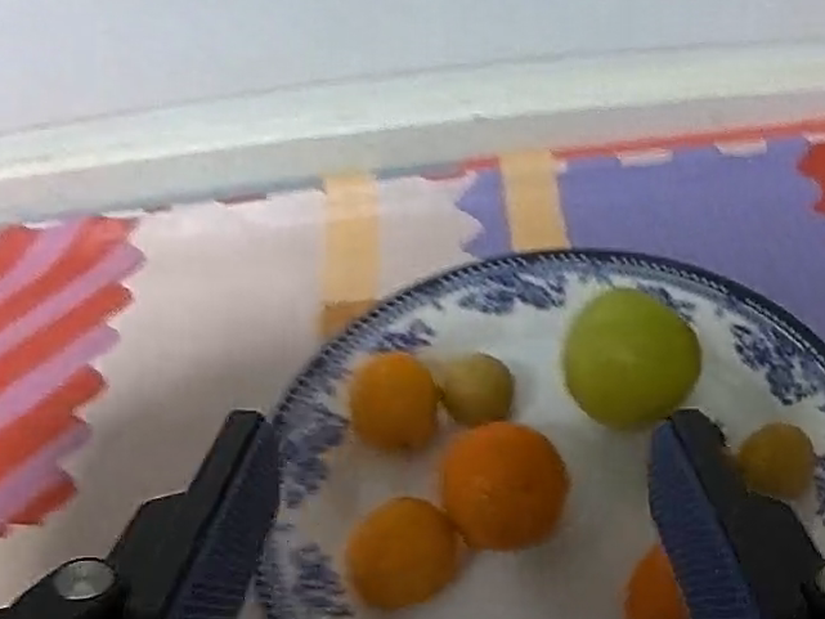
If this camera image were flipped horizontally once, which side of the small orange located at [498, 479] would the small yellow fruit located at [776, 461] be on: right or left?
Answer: Left
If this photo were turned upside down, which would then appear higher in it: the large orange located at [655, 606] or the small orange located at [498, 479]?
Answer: The large orange
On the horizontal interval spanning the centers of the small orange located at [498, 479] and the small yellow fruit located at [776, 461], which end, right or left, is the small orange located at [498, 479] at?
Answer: Left
